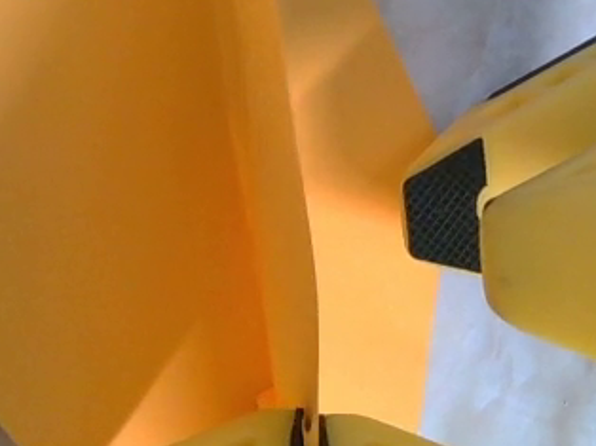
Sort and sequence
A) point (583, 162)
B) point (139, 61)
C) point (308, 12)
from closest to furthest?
point (583, 162) → point (139, 61) → point (308, 12)

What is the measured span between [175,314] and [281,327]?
0.81 inches

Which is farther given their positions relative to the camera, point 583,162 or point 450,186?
point 450,186

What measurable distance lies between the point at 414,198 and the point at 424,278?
0.138ft

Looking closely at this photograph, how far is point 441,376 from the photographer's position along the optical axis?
0.562ft

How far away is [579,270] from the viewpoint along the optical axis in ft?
0.276

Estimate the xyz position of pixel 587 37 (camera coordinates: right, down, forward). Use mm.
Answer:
(87, -56, 221)

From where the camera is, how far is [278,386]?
0.131m

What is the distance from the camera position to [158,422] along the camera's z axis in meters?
0.115

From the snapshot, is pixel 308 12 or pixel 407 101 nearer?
pixel 308 12

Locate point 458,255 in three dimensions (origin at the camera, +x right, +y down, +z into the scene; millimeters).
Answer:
(27, 5, 128)

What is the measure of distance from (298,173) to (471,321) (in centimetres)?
7.3

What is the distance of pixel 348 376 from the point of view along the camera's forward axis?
5.77 inches

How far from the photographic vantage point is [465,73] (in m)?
0.172

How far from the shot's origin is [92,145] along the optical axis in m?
0.104

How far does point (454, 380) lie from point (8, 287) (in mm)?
111

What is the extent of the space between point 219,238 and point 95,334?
26 mm

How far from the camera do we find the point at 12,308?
3.83 inches

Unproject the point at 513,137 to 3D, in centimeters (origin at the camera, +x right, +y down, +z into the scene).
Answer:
(3.7, -1.5, 12.6)

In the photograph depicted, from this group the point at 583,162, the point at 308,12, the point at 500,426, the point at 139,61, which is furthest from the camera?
the point at 500,426

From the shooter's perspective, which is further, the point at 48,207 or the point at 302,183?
the point at 302,183

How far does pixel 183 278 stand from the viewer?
117 mm
